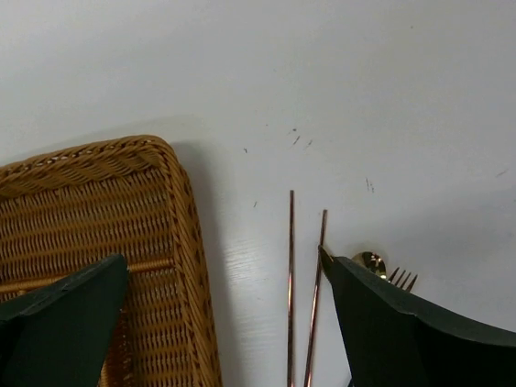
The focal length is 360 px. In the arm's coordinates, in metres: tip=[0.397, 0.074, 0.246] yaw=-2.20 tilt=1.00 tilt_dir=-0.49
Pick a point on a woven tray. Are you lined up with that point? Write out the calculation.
Woven tray: pixel (24, 224)
Where the gripper would land if it went straight down: (286, 261)
Gap right in the picture ≈ -0.312 m
Gap up in the picture ≈ 0.045 m
Picture right, in the arm's axes = (cos(yaw), sin(yaw)) = (cos(-2.20), sin(-2.20)) = (-0.589, -0.808)
Picture up, in the arm's axes = (-sin(yaw), cos(yaw)) = (0.808, -0.589)
Move = gap right · picture right + gap up · picture up = -0.312 · (-0.589, -0.808) + 0.045 · (0.808, -0.589) = (0.220, 0.226) m
New position = tip + move = (0.397, 0.074) + (0.220, 0.226) = (0.617, 0.300) m
Distance to move = √(0.220² + 0.226²) = 0.315 m
Lined up (within 0.02 m)? 0.315 ≥ 0.02, so no
